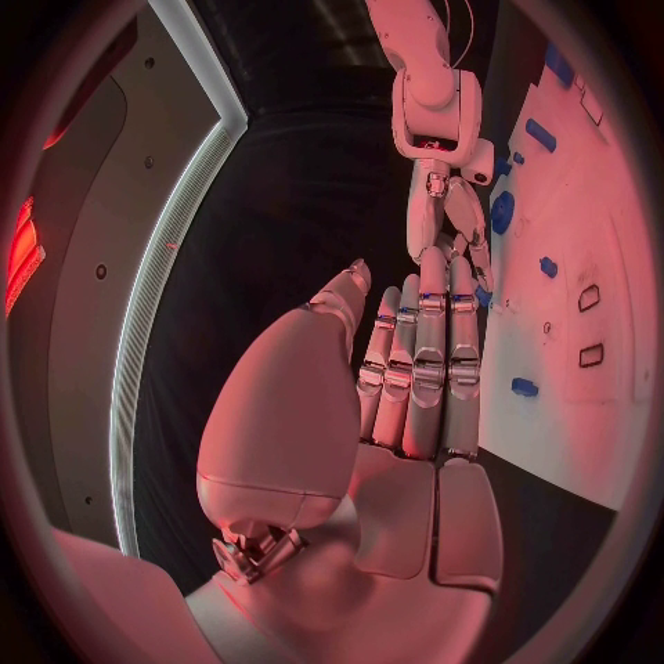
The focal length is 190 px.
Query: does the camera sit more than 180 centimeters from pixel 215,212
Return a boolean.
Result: false
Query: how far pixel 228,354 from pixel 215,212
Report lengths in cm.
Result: 74.1 centimeters
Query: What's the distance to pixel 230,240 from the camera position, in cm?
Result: 82.3 centimeters
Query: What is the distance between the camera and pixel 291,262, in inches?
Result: 27.4 inches
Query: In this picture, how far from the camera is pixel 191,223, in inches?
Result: 39.3 inches
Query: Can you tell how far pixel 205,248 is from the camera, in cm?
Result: 88.5 centimeters
